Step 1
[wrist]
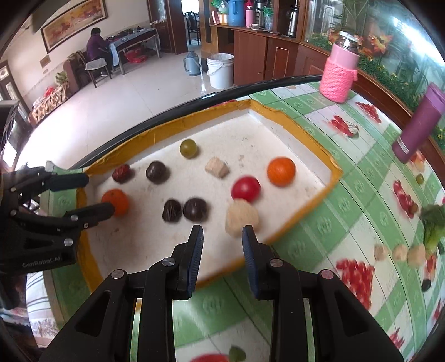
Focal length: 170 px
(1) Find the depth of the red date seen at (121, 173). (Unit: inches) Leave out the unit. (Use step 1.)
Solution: 7.9
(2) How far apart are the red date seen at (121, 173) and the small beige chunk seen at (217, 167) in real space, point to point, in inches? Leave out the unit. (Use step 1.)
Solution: 5.1
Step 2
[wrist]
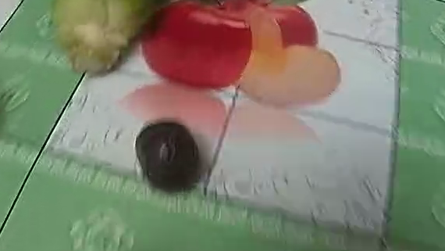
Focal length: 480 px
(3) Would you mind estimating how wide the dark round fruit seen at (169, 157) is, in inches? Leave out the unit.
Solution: 0.9
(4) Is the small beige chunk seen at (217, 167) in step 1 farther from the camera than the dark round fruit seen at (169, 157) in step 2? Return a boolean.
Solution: true
